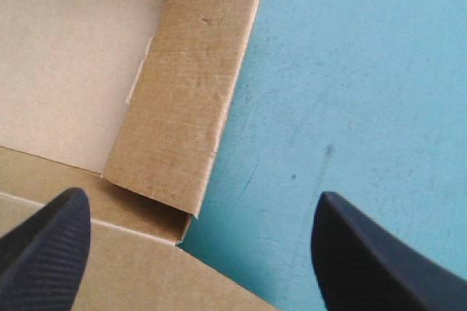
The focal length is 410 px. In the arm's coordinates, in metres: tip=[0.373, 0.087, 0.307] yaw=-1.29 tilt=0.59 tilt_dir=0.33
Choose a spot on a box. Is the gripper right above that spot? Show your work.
Box: at (86, 47)
Spot straight below the gripper: (204, 211)
Gap right in the image ≈ -0.106 m
Gap up in the image ≈ 0.139 m
Image right, in the arm's axes = (cos(yaw), sin(yaw)) = (cos(-1.29), sin(-1.29)) = (0.277, -0.961)
Image up, in the arm's axes = (-sin(yaw), cos(yaw)) = (0.961, 0.277)
Move = gap right * image right + gap up * image up = -0.106 * (0.277, -0.961) + 0.139 * (0.961, 0.277) = (0.104, 0.140) m
Goal = tip + move = (0.373, 0.087) + (0.104, 0.140) = (0.477, 0.227) m
Distance to move = sqrt(0.104^2 + 0.140^2) = 0.174 m
Lined up (within 0.02 m)? 0.174 >= 0.02, so no
